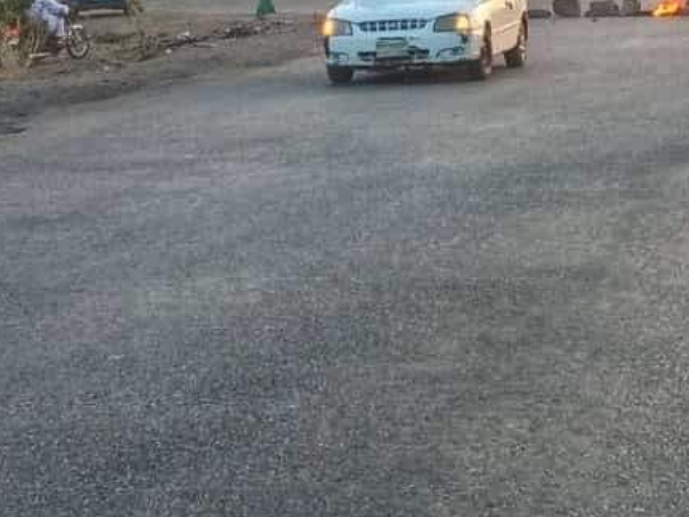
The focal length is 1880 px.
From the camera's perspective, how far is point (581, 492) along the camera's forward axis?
5682 millimetres

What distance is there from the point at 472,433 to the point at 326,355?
1.28m

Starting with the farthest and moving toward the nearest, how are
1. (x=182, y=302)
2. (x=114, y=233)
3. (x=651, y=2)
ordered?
(x=651, y=2)
(x=114, y=233)
(x=182, y=302)

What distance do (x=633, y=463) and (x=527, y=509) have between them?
0.60 metres

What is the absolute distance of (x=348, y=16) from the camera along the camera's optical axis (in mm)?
20493

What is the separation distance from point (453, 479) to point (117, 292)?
3.49 meters

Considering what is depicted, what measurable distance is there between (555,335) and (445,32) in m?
12.6

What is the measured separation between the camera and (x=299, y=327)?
8.04m

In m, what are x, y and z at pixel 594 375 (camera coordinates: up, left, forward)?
(-0.44, -0.95, 7.13)

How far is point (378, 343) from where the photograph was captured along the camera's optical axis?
770 cm

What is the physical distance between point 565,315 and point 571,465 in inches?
91.2

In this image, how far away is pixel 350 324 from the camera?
26.5 ft

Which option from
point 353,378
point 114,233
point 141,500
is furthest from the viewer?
point 114,233

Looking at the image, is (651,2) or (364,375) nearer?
(364,375)

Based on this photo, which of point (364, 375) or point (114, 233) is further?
point (114, 233)

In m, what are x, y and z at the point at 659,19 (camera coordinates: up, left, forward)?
(4.23, -5.61, 33.05)

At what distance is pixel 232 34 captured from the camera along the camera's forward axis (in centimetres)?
3262

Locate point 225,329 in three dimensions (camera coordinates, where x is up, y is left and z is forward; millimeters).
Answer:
(-299, 503, 8056)

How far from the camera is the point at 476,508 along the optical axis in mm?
5551

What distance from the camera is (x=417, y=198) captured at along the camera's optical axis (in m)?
11.7

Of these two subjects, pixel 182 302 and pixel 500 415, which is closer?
pixel 500 415

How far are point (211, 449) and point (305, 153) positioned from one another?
8186mm

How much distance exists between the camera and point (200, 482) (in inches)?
229
